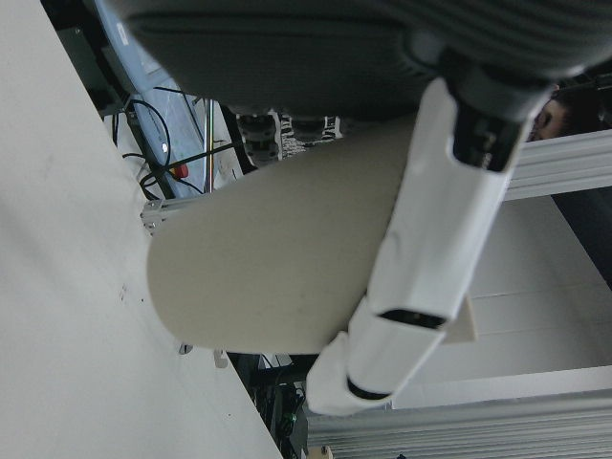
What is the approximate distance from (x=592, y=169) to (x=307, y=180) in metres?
0.524

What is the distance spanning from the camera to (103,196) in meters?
0.499

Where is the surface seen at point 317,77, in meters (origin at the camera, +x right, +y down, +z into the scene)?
(0.002, -0.031, 0.090)

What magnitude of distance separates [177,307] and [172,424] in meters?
0.528

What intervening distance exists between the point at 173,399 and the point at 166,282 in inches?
20.79

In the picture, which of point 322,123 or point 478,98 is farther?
point 322,123

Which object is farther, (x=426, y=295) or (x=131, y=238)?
(x=131, y=238)

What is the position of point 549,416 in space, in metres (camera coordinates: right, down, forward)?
(1.110, 0.867, 2.023)

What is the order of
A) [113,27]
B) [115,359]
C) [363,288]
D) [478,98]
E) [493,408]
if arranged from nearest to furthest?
[478,98] → [363,288] → [115,359] → [113,27] → [493,408]

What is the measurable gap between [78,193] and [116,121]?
218 mm

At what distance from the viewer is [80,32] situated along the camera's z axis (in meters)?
0.531

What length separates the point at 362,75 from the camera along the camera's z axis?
90 millimetres

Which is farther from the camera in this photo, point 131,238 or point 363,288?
point 131,238

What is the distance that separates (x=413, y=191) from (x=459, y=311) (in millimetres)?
51

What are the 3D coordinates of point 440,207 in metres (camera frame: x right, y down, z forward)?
(0.025, -0.004, 0.082)

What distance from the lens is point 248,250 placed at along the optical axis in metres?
0.123

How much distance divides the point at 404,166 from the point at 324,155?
0.081ft

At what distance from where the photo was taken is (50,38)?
1.460 feet

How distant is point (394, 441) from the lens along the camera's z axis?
213.8 cm

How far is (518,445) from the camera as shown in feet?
6.838

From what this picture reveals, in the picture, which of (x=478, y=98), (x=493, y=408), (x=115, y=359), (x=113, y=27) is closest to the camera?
(x=478, y=98)

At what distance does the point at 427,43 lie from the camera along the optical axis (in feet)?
0.248

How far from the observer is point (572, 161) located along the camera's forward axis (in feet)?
1.673
